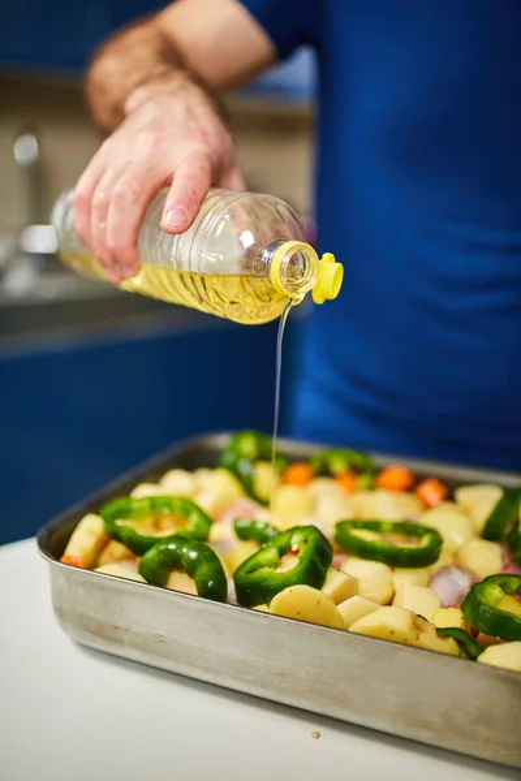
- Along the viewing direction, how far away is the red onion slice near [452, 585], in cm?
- Somewhere near 90.2 centimeters.
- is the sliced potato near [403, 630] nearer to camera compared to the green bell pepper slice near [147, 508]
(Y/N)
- Y
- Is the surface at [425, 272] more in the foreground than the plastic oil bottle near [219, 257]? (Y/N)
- N
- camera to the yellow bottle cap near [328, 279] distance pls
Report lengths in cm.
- Roughly 86.6 centimeters from the viewpoint.
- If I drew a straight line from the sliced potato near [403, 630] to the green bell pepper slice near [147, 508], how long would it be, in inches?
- Around 9.4 inches.
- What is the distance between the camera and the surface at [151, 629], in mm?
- 846 millimeters or so.
